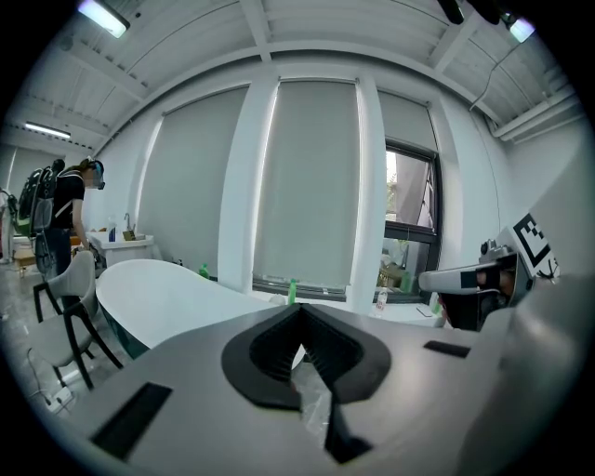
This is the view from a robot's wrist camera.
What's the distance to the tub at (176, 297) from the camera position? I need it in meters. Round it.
It's about 0.82 m away.
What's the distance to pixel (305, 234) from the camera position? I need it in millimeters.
The camera is 1014 mm from pixel (305, 234).
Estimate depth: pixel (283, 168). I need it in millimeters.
Somewhere near 1013 mm.
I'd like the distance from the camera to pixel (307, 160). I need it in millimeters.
Depth: 992 mm.
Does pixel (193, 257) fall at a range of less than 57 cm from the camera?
nope
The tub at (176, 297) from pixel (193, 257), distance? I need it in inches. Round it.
16 in
